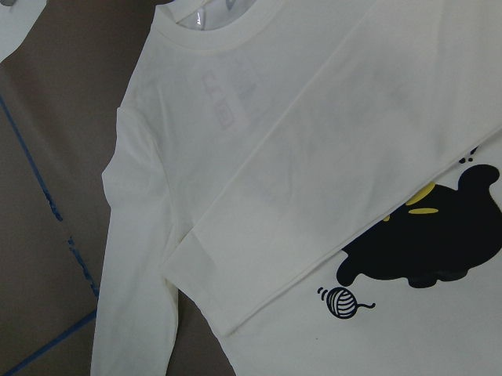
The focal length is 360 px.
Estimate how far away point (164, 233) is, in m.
0.452
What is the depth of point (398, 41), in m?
0.312
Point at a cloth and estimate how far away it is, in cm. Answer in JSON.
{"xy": [278, 129], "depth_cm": 37.1}
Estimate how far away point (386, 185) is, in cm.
32.7
